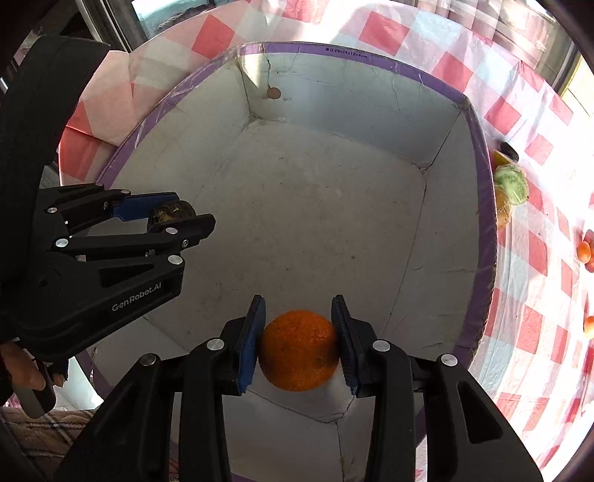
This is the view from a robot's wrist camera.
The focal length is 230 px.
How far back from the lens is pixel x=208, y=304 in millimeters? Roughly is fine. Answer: Pixel x=208, y=304 appears at a camera distance of 205 mm.
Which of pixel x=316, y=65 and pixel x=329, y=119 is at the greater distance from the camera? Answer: Between pixel x=316, y=65 and pixel x=329, y=119, the greater distance from the camera belongs to pixel x=329, y=119.
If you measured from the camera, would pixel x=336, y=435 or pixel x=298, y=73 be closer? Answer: From the camera's viewpoint, the closer of pixel x=336, y=435 and pixel x=298, y=73 is pixel x=336, y=435.
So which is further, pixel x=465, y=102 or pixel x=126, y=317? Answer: Out of pixel x=465, y=102 and pixel x=126, y=317, the one further from the camera is pixel x=465, y=102.
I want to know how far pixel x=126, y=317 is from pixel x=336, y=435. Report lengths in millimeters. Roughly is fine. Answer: As the crow flies, pixel x=126, y=317 to pixel x=336, y=435 is 178 mm.
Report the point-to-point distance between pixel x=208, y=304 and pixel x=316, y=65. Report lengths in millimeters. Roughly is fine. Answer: Pixel x=208, y=304 and pixel x=316, y=65 are 261 mm apart.
